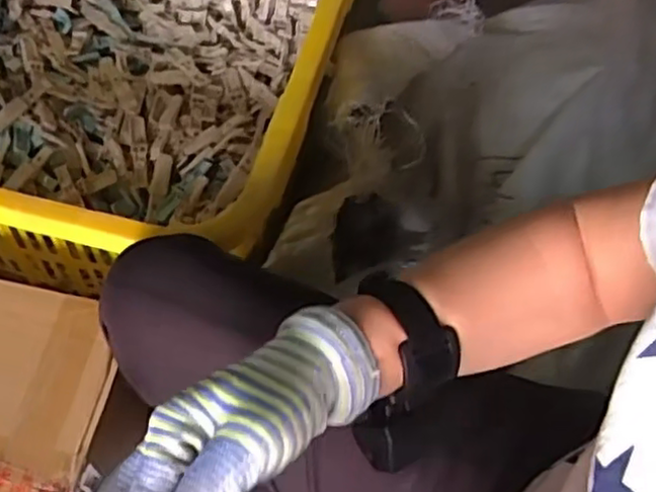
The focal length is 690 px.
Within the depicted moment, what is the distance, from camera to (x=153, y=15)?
984 mm

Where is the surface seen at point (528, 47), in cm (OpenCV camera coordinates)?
(25.3, -25.6, 96.8)

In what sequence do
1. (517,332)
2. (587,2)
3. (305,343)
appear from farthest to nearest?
1. (587,2)
2. (517,332)
3. (305,343)

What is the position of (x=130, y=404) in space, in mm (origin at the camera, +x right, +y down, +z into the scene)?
(-172, 137, 574)

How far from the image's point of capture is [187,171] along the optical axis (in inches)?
34.79

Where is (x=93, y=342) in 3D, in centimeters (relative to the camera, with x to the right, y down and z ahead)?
(-21.4, 8.8, 60.2)

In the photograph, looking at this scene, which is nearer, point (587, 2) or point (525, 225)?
point (525, 225)

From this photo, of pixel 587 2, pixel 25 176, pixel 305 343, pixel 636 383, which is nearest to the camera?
pixel 636 383

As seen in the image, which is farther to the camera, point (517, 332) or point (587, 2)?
point (587, 2)

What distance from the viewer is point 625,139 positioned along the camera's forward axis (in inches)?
35.03

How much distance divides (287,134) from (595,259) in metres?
0.352

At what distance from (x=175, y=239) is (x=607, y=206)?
304 mm

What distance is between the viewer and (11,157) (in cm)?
88.0

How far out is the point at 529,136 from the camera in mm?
915

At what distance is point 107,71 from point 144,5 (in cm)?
14.4

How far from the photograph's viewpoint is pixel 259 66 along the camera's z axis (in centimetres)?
93.5

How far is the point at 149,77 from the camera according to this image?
942 millimetres

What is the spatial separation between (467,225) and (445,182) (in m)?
0.076

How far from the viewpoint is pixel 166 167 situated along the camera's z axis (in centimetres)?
87.5

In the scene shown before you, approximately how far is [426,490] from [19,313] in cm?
39.1

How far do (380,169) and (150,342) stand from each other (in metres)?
0.382

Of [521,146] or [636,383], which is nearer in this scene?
[636,383]

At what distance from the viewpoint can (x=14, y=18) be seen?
0.989 m
